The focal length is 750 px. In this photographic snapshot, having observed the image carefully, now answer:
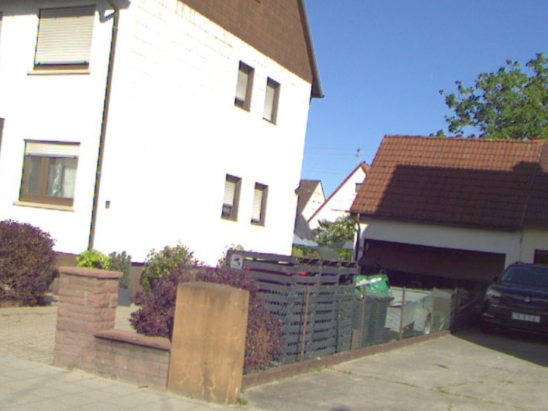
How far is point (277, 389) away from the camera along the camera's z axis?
7.39 metres

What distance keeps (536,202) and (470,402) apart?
17.0m

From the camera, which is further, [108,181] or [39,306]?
[108,181]

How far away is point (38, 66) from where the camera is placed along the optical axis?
51.4 ft

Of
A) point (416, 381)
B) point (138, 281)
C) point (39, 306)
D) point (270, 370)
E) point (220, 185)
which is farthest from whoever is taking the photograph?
point (220, 185)

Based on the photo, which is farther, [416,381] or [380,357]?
[380,357]

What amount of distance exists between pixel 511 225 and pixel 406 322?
40.1 ft

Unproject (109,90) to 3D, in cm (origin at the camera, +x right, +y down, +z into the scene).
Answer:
(-323, -218, 1452)

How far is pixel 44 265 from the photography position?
1126 cm

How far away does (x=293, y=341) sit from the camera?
27.5 ft

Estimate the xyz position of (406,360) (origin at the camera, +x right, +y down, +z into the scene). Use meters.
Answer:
(1.86, 2.12, 10.78)

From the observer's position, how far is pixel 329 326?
30.6 ft

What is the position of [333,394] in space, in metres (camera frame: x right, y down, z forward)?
(0.58, 1.82, 7.46)

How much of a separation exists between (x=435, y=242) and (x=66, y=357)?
19.1m

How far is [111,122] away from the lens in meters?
14.5

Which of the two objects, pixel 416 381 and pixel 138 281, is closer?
pixel 416 381

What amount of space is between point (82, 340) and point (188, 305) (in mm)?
1212

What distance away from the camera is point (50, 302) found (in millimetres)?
11885

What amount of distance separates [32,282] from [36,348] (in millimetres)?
2831

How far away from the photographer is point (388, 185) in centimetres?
2611

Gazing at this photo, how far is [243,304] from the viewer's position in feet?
21.1

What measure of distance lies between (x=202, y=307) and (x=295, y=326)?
2.21 m

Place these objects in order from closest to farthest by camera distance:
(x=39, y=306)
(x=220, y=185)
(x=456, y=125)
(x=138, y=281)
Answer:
(x=39, y=306) < (x=138, y=281) < (x=220, y=185) < (x=456, y=125)
